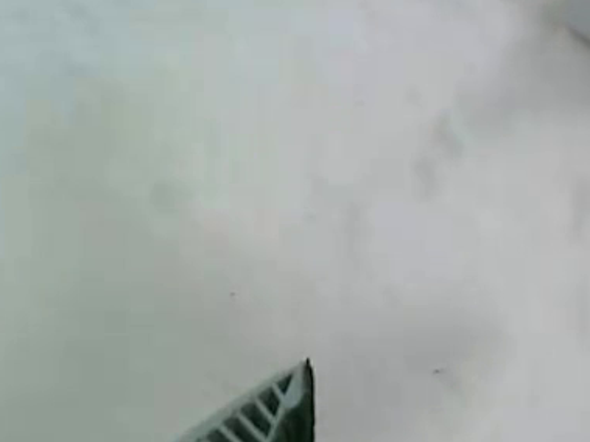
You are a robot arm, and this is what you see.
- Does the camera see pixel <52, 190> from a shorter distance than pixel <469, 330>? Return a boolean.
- false
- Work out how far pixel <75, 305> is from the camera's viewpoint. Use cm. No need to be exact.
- Estimated at 20 cm.
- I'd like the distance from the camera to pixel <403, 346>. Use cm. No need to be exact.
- About 17 cm.
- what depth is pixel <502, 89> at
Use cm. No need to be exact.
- 18 cm.
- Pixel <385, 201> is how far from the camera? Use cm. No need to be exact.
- It's roughly 18 cm from the lens.
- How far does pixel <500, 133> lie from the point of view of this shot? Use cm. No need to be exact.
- Maybe 18 cm.
